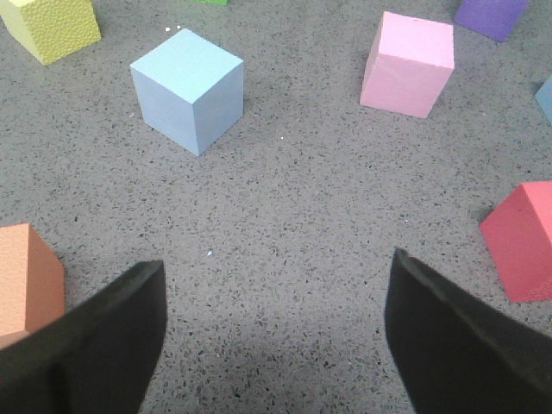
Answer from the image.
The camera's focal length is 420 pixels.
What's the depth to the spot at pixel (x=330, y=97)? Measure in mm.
About 398 mm
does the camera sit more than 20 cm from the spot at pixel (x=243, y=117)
Yes
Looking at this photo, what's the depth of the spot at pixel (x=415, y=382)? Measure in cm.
About 9.8 cm
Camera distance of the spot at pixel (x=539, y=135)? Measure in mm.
About 392 mm
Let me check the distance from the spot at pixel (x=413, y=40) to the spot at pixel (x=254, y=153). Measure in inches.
About 6.5 in
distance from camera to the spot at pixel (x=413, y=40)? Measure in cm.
About 35.8 cm
